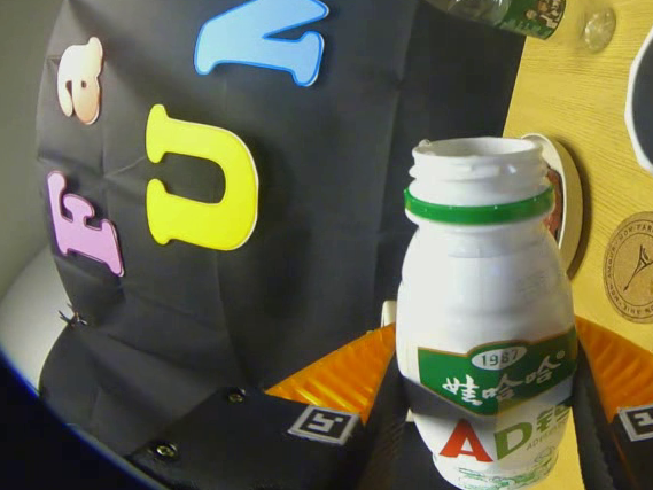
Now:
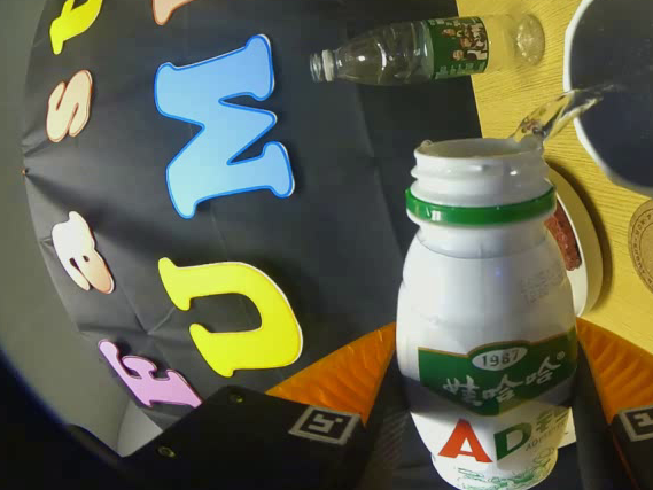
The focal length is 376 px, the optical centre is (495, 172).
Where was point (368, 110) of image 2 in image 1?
[416, 35]
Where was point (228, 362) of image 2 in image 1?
[170, 228]
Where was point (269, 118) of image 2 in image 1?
[321, 10]
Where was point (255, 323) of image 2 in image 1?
[216, 196]
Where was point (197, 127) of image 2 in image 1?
out of view
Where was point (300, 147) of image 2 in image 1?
[337, 45]
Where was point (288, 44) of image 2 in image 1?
out of view
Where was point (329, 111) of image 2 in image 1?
[379, 23]
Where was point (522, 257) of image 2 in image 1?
moved
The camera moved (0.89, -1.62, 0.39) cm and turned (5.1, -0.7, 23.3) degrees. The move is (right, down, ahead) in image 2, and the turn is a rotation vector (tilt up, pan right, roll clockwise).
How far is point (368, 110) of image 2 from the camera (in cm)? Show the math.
Same point in image 1: (416, 35)
Lens distortion: too large to triangulate
Depth by eye ≈ 64.5 cm
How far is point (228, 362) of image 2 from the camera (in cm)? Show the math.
Same point in image 1: (170, 228)
Lens distortion: too large to triangulate
Depth by eye ≈ 56.4 cm
